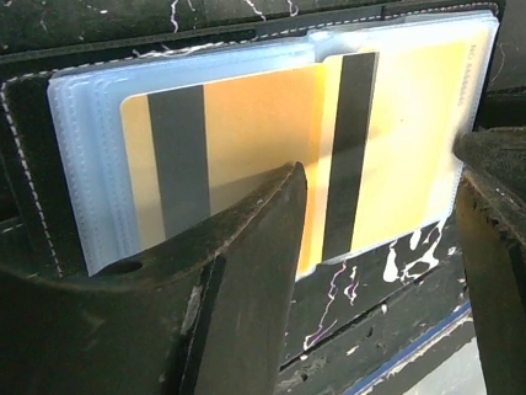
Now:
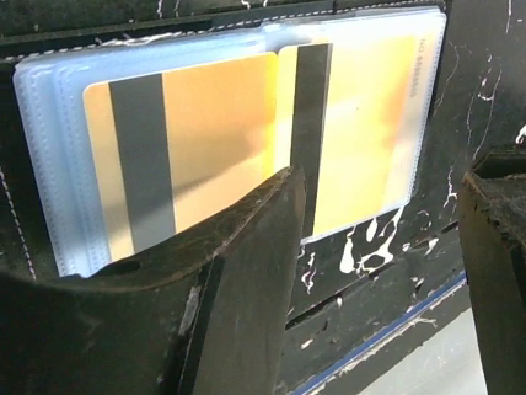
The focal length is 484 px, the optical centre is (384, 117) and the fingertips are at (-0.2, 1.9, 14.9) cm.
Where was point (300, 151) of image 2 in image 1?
[341, 164]
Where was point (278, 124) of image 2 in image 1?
[321, 137]
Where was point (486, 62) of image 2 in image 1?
out of view
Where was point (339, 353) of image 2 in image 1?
[386, 356]
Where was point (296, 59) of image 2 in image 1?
[341, 69]
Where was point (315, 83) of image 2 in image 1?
[359, 93]
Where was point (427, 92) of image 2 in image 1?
[474, 101]
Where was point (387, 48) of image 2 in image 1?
[436, 56]
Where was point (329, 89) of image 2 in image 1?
[374, 99]
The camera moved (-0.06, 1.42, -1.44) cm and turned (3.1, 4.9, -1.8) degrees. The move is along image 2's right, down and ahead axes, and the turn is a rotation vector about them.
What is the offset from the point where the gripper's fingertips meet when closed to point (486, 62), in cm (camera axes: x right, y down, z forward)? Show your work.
Same point in image 1: out of view, so can't triangulate
Estimated depth ≈ 24.5 cm
Right of the camera = (x - centre x) * depth / focal length = (486 - 384) * 24.5 / 484 = 5.2 cm
Down from the camera = (y - centre y) * depth / focal length = (62 - 117) * 24.5 / 484 = -2.8 cm
From the fingertips = (right, down, depth) - fingertips = (5.2, -2.8, 24.5) - (-0.2, 1.9, 14.9) = (5.4, -4.7, 9.6) cm
Between the fingers? no
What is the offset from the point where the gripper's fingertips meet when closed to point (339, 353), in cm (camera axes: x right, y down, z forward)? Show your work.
Same point in image 1: (386, 356)
Lens distortion: small
Without the rotation = (386, 356) rotated by (-3.1, -4.9, 1.8) degrees = (336, 390)
Parallax in y = 390 - 353 = 37 px
Pixels from centre = 390 - 117 = 273 px
Depth = (focal length * move down - pixels from centre * move ahead) / parallax = (484 * 1.42 - 273 * (-1.44)) / 37 = (687.28 - (-393.12)) / 37 = 1080.4 / 37 = 29.2 cm
Right of the camera ≈ -2.7 cm
Down from the camera ≈ 14.4 cm
From the fingertips = (right, down, depth) - fingertips = (-2.7, 14.4, 29.2) - (-0.2, 1.9, 14.9) = (-2.5, 12.5, 14.3) cm
Between the fingers? no
